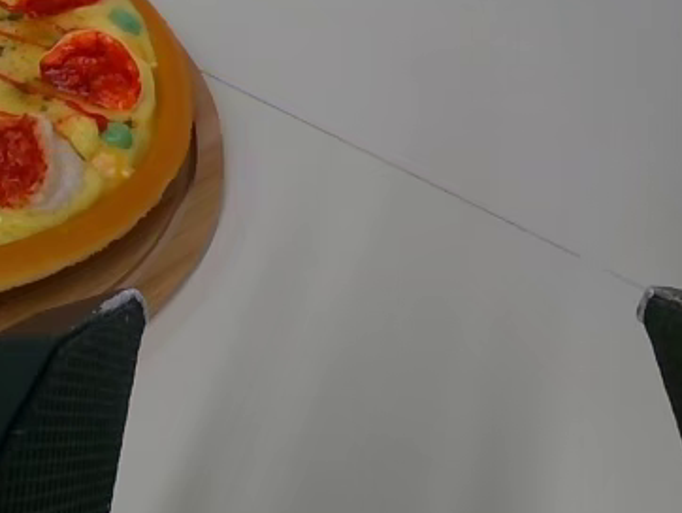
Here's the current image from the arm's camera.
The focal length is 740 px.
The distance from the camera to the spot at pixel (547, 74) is 40.4 centimetres.
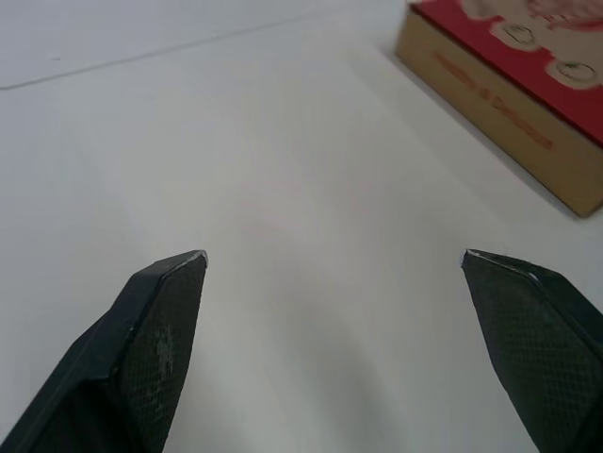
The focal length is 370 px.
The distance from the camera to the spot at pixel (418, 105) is 27.7 centimetres.
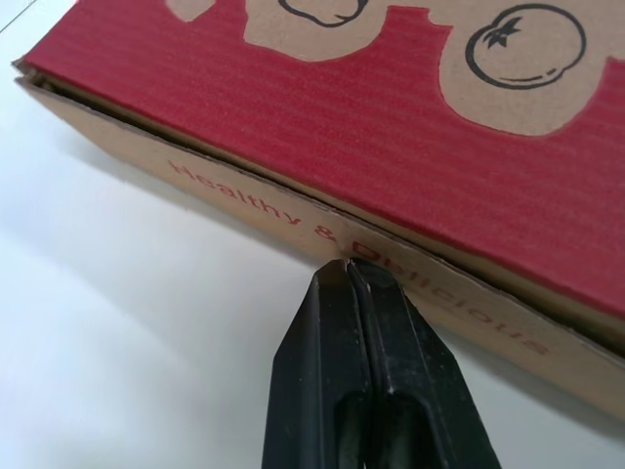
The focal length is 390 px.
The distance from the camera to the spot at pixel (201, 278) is 12.3 centimetres.
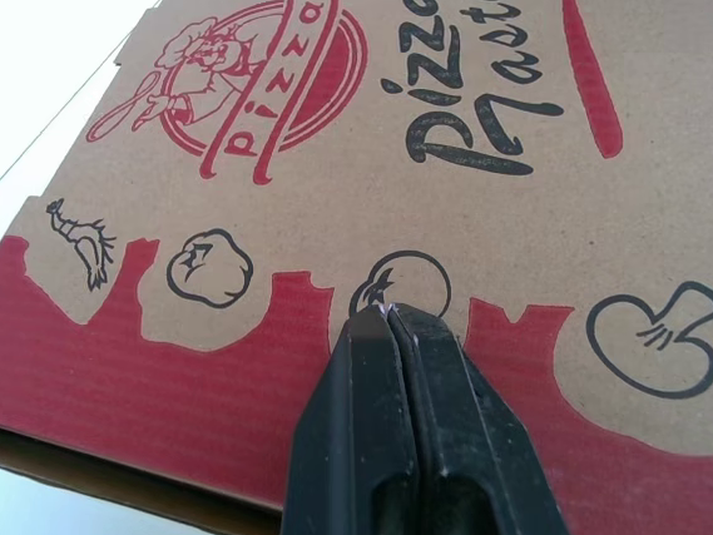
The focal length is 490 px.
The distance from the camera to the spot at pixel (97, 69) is 23.9 centimetres.
